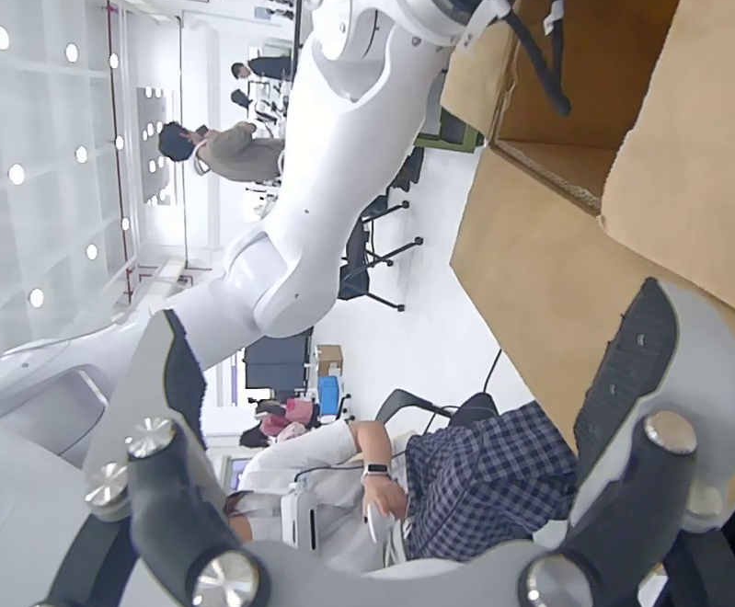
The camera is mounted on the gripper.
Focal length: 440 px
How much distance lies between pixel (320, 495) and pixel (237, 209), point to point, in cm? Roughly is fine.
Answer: Approximately 552cm.
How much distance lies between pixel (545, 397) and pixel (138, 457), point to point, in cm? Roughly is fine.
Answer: Approximately 26cm.
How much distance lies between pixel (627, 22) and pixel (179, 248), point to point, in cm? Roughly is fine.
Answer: Approximately 673cm.
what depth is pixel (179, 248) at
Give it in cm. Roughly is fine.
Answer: Estimated at 641cm.
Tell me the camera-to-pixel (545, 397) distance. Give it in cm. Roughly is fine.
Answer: It's roughly 28cm from the lens.
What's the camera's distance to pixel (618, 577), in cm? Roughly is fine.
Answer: The camera is 6cm from pixel (618, 577).
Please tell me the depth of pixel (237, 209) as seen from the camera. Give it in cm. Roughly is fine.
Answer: That's 599cm.
